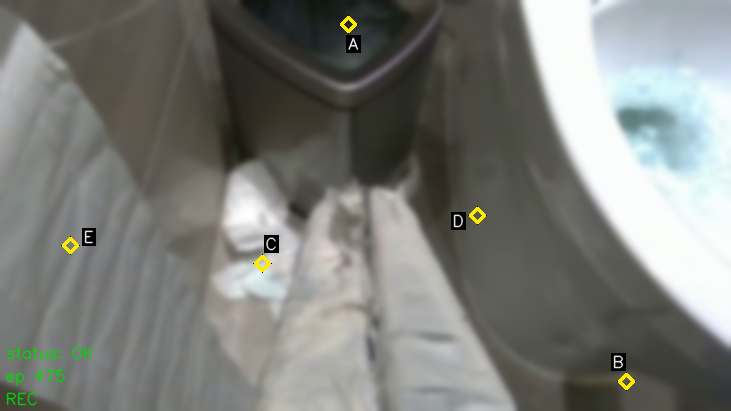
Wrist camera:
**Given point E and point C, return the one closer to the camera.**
Point E.

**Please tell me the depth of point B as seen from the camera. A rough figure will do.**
0.79 meters.

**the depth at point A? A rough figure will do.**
0.74 meters.

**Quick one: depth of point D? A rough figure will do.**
0.80 meters.

